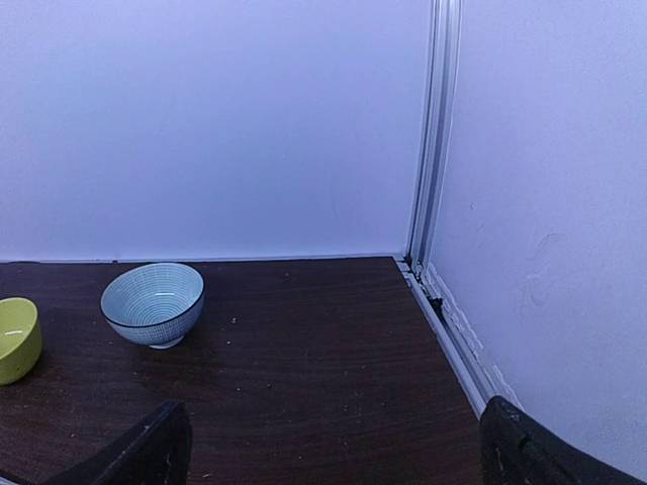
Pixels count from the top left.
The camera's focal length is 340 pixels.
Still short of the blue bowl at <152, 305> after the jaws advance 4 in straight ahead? yes
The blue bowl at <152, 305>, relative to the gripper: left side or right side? left
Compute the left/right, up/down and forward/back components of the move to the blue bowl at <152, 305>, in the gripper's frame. left 7.8 in, down 4.6 in, forward 8.7 in
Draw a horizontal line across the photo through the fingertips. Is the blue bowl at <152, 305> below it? no
